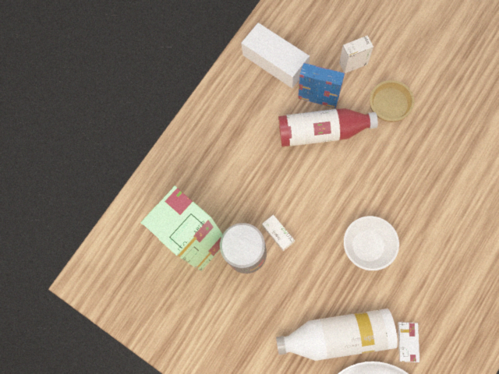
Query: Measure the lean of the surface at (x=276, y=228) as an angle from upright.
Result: 90°.
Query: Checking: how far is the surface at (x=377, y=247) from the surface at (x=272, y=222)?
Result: 0.19 metres.
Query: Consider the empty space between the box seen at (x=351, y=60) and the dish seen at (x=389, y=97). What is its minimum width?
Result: 0.05 metres.
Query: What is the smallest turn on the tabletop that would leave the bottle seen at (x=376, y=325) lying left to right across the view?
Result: 9°.
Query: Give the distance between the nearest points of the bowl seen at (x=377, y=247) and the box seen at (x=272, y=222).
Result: 0.09 metres.
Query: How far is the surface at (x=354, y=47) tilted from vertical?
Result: 90°.
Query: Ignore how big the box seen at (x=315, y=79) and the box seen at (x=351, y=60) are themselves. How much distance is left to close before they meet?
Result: 0.05 metres.
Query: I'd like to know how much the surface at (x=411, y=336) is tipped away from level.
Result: 0°.
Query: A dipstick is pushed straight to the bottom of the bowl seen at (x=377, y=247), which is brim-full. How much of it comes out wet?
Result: 0.03 metres.
